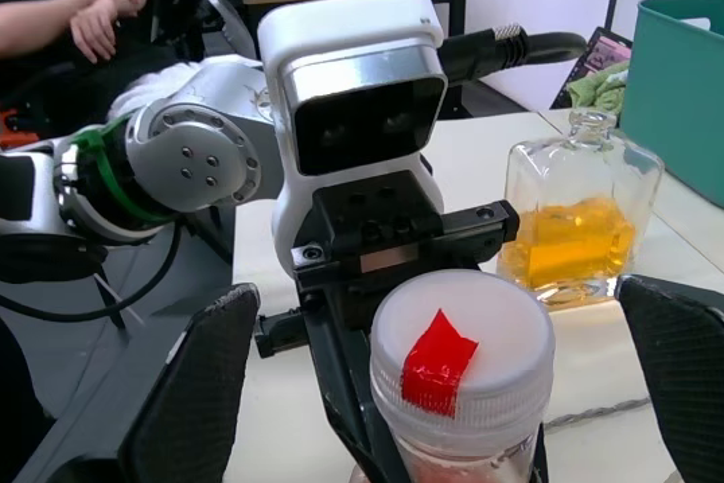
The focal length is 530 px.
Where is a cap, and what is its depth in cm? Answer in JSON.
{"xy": [458, 343], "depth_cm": 9.9}
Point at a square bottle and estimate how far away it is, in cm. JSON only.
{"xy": [579, 218], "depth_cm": 36.4}
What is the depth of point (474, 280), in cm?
11.5
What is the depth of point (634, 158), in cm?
34.9
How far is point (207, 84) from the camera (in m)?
0.24
